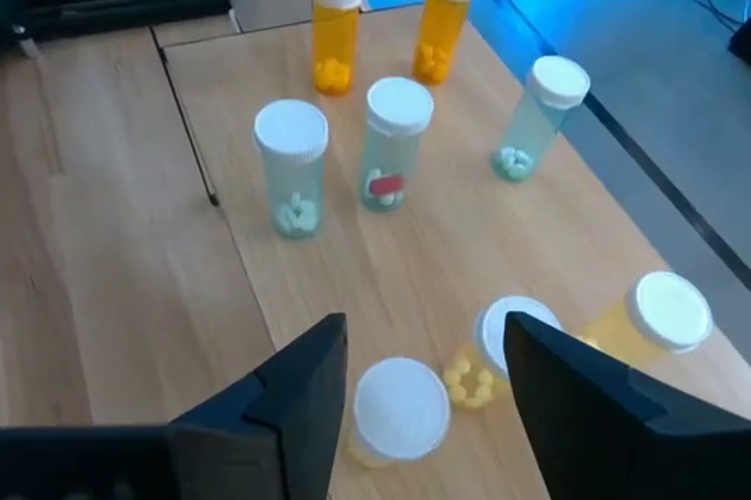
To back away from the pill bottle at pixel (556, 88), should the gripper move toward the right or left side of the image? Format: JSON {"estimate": "left"}
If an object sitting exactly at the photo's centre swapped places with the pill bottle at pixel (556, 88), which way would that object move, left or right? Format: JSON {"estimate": "right"}
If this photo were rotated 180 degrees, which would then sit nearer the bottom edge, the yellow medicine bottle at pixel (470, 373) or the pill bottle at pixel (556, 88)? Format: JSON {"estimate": "the pill bottle"}
